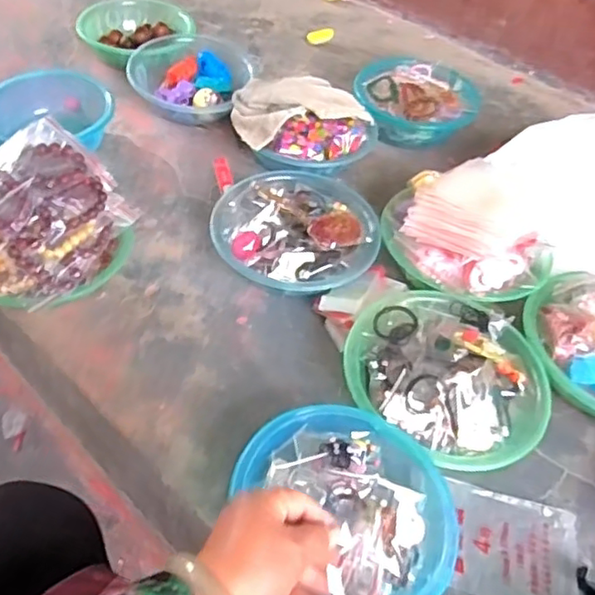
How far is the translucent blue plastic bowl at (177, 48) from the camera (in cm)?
119.0
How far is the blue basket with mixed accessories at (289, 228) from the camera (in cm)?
91.9
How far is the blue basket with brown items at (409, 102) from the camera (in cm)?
118.0
